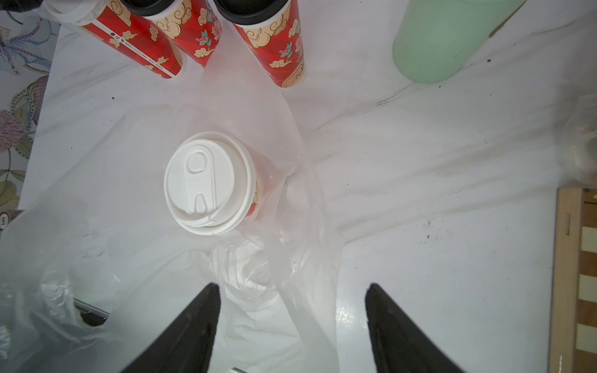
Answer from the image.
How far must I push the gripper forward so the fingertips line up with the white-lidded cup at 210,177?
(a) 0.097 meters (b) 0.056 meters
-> a
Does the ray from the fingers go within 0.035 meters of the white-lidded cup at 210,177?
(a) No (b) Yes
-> a
